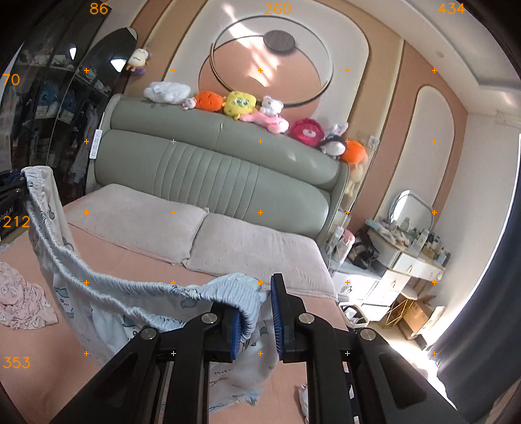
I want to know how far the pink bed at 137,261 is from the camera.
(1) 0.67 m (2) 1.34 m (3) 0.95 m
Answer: 1
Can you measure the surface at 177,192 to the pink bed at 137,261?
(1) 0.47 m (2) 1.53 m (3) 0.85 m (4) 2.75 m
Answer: 1
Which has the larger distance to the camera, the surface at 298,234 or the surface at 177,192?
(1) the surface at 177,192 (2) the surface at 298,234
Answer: 2
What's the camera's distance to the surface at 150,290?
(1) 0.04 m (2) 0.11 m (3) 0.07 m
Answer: 2
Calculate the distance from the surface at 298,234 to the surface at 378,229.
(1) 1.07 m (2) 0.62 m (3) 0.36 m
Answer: 2
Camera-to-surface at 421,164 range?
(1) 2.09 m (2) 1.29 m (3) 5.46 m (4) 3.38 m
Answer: 2
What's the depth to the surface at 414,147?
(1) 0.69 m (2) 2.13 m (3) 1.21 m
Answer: 3
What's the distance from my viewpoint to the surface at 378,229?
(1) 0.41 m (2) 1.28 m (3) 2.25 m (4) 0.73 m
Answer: 2
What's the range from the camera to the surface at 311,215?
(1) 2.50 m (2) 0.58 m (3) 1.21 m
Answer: 3
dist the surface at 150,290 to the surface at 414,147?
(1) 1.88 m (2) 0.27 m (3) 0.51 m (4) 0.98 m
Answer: 1
